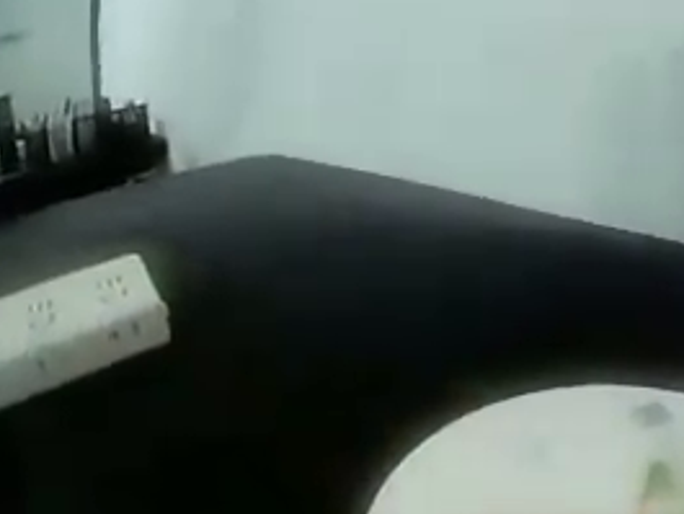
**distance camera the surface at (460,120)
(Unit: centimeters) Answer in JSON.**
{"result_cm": 52.3}

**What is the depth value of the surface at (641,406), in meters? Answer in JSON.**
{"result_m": 0.164}

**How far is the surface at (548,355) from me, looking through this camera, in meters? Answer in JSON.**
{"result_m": 0.235}

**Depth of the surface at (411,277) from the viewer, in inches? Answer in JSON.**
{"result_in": 13.4}

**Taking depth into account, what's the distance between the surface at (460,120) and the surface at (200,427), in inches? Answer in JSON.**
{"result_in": 16.0}

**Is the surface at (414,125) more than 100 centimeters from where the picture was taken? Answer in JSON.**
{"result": false}

